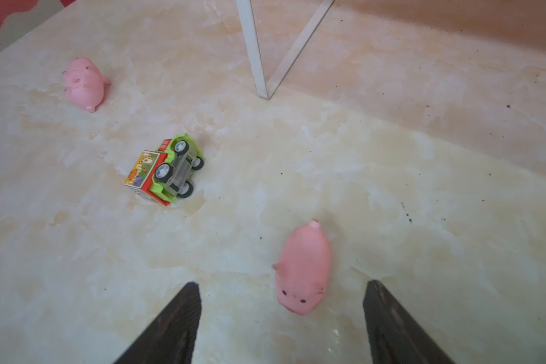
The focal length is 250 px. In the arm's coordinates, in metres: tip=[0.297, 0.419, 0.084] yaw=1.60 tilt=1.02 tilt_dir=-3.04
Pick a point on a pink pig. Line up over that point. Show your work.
Pink pig: pixel (301, 267)
Where the gripper would land: (292, 304)
Offset right in the picture ~ 0.006 m
Offset up in the picture ~ 0.018 m
Picture right, in the arm's axes = (cos(yaw), sin(yaw)) = (cos(1.60), sin(1.60)) = (-0.029, 1.000)
Picture up, in the arm's axes = (-sin(yaw), cos(yaw)) = (-1.000, -0.029)
Move = offset right * picture right + offset up * picture up = 0.006 * (-0.029, 1.000) + 0.018 * (-1.000, -0.029) = (-0.018, 0.005) m
New position = tip + move = (0.297, 0.419) + (-0.018, 0.005) = (0.279, 0.424) m
Length of the move = sqrt((-0.018)**2 + 0.005**2) = 0.019 m
Lined up to begin with (within 0.02 m)? 0.019 < 0.02, so yes
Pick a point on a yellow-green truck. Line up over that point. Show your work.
Yellow-green truck: pixel (169, 173)
Where the gripper would land: (292, 304)
Offset right in the picture ~ -0.085 m
Offset up in the picture ~ 0.075 m
Picture right, in the arm's axes = (cos(yaw), sin(yaw)) = (cos(1.60), sin(1.60)) = (-0.029, 1.000)
Picture up, in the arm's axes = (-sin(yaw), cos(yaw)) = (-1.000, -0.029)
Move = offset right * picture right + offset up * picture up = -0.085 * (-0.029, 1.000) + 0.075 * (-1.000, -0.029) = (-0.073, -0.087) m
New position = tip + move = (0.297, 0.419) + (-0.073, -0.087) = (0.224, 0.332) m
Length of the move = sqrt((-0.073)**2 + (-0.087)**2) = 0.114 m
Lined up to begin with (within 0.02 m)? 0.114 >= 0.02, so no
